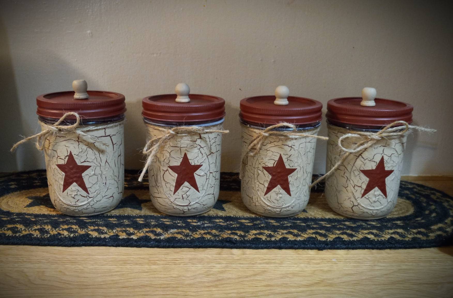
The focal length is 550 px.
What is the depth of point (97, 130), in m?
0.57
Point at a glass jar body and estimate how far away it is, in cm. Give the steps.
Pixel: (363, 174)
Opposite edges: (363, 129), (363, 219)
Span in the image = 219 - 129 = 90 px
Real span ~ 9.5 cm
Depth = focal length * real span / span in the image = 550 * 9.5 / 90 = 58.1 cm
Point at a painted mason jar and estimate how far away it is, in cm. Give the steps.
Pixel: (84, 149)
Opposite edges: (78, 80), (89, 214)
Span in the image = sqrt((89 - 78)**2 + (214 - 80)**2) = 134 px
Real span ~ 14.1 cm
Depth = focal length * real span / span in the image = 550 * 14.1 / 134 = 57.9 cm
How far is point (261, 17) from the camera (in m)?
0.66
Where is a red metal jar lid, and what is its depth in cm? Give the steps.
Pixel: (82, 104)
Opposite edges: (36, 104), (125, 104)
Span in the image = 125 - 36 = 89 px
Real span ~ 9.1 cm
Depth = focal length * real span / span in the image = 550 * 9.1 / 89 = 56.2 cm
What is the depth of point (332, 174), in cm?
60.6
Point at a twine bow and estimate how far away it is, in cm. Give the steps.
Pixel: (370, 140)
Opposite edges: (309, 186), (435, 129)
Span in the image = sqrt((435 - 309)**2 + (186 - 129)**2) = 138 px
Real span ~ 14.1 cm
Depth = focal length * real span / span in the image = 550 * 14.1 / 138 = 56.2 cm
